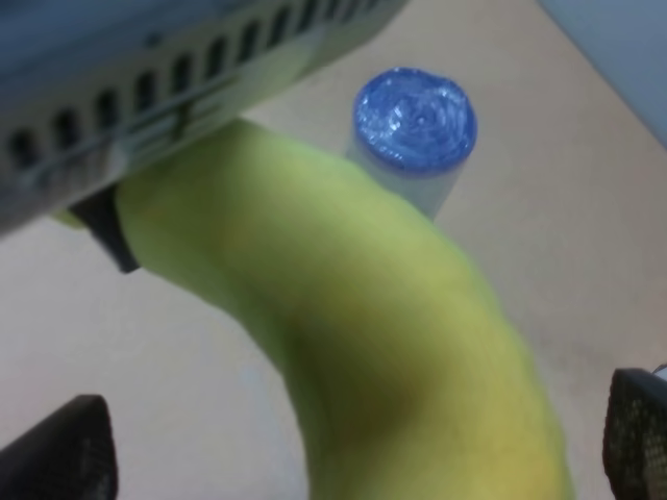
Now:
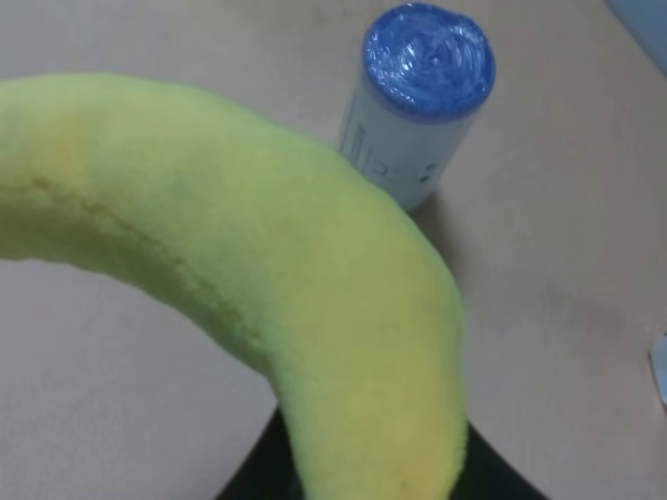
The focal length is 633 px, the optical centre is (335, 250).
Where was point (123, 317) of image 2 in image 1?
[133, 368]
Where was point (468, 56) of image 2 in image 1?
[451, 116]
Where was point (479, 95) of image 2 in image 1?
[463, 151]
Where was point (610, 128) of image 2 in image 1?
[593, 173]
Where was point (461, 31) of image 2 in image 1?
[444, 93]
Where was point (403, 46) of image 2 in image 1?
[391, 108]
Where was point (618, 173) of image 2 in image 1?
[603, 215]
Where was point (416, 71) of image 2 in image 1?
[403, 130]
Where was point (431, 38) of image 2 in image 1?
[417, 99]
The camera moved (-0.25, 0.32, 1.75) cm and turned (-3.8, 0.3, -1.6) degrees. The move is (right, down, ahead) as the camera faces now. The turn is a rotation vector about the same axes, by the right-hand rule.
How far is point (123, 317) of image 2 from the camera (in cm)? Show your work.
Match in image 1: (133, 368)
Lens distortion: small
Without the rotation = (133, 368) rotated by (3.8, -0.3, 1.6) degrees = (129, 320)
Disparity in x = 129 - 123 = 6 px, too small to triangulate
Depth ≈ 32.9 cm
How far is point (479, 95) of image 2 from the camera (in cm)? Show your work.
Match in image 1: (463, 151)
Lens distortion: small
Without the rotation = (463, 151) rotated by (3.8, -0.3, 1.6) degrees = (464, 111)
Disparity in y = 111 - 95 = 16 px
Pixels from centre = 111 - 250 = -139 px
Depth = (focal length × move down - pixels from centre × move ahead) / disparity = (633 × 0.32 - (-139) × 1.75) / 16 = (202.56 - (-243.25)) / 16 = 445.81 / 16 = 27.9 cm
